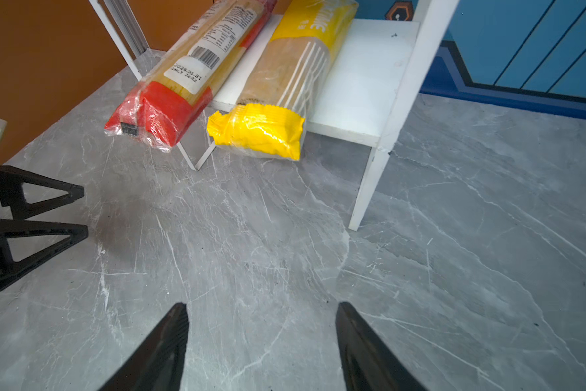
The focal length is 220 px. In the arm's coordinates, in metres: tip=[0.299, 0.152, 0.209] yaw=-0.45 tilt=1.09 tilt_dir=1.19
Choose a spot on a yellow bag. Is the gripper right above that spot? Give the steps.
Yellow bag: at (265, 131)
Where the gripper would land: (289, 343)
Offset right in the picture ≈ -0.002 m
Offset up in the picture ≈ 0.110 m
Picture right, in the arm's axes = (cos(yaw), sin(yaw)) = (cos(-0.45), sin(-0.45)) = (0.900, -0.435)
Picture up, in the arm's axes = (-sin(yaw), cos(yaw)) = (0.435, 0.900)
Move = offset right * picture right + offset up * picture up = -0.002 * (0.900, -0.435) + 0.110 * (0.435, 0.900) = (0.046, 0.100) m
Target = tip + move = (0.299, 0.152) + (0.046, 0.100) = (0.345, 0.252) m
Length of the move = sqrt(0.046^2 + 0.100^2) = 0.110 m
Lined up (within 0.02 m)? 0.110 >= 0.02, so no
